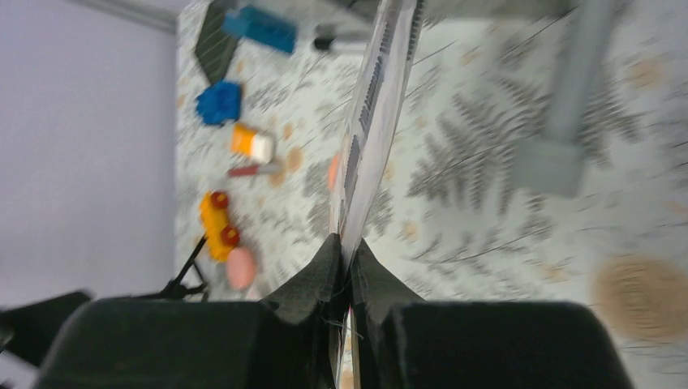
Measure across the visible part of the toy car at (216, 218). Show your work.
True size ≈ 10.2 cm
Edges: (210, 192), (227, 256)
Size in the image = √((227 - 210)² + (256 - 192)²) = 66 px
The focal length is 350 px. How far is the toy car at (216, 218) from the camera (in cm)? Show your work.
Depth = focal length × true size / size in the image = 350 × 10.2 / 66 = 54.1 cm
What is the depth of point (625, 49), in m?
0.19
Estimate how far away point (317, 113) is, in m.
0.39
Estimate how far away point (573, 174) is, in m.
0.18
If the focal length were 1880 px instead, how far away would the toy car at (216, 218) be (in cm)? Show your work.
Depth = focal length × true size / size in the image = 1880 × 10.2 / 66 = 290.5 cm
